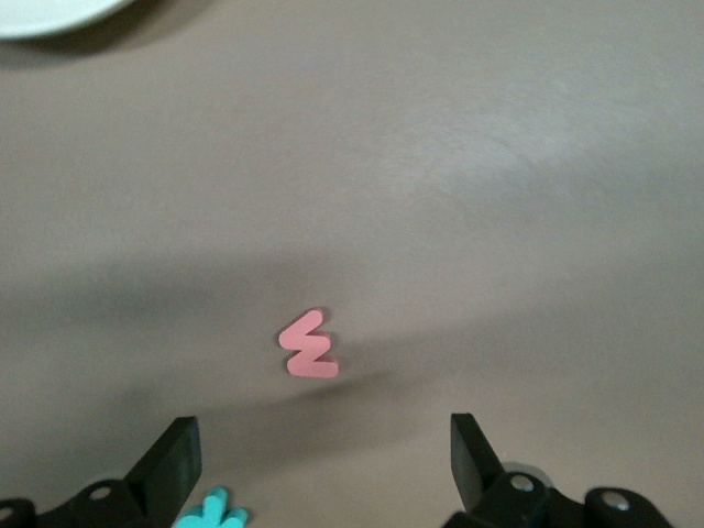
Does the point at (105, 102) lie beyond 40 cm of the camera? No
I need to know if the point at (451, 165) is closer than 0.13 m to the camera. No
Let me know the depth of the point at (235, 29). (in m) 0.201 m
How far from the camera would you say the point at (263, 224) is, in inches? 8.4 in
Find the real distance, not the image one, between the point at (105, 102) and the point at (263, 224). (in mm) 95 mm
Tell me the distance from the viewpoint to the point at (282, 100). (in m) 0.206 m
